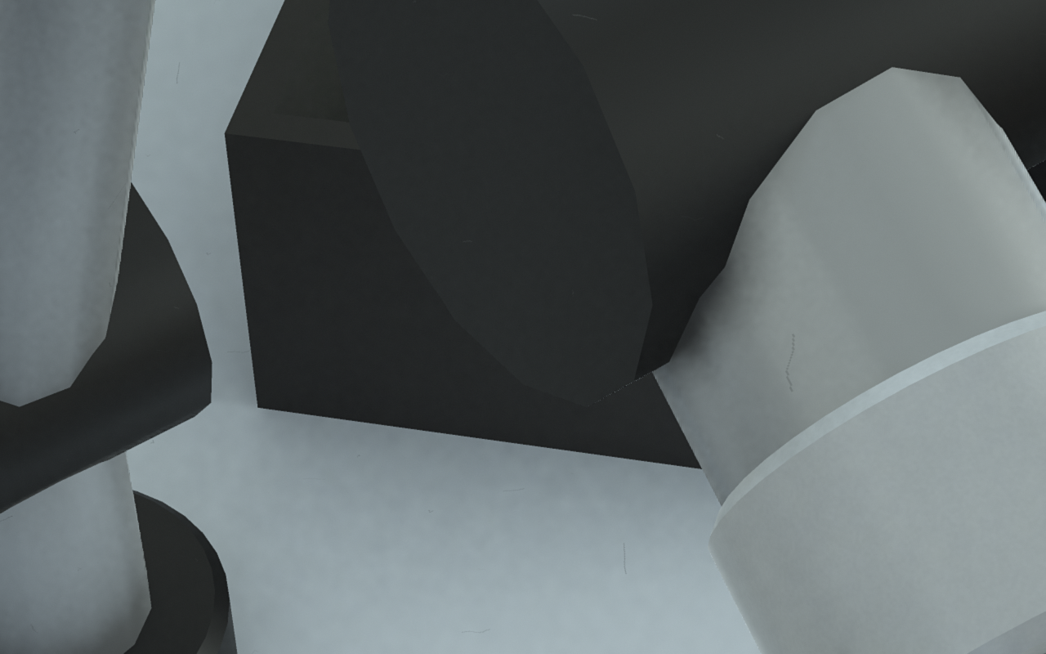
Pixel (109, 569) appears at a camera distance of 30.0 inches.
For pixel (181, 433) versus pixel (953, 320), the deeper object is pixel (181, 433).
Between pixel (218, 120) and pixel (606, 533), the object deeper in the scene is pixel (218, 120).
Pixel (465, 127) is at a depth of 16.0 inches.
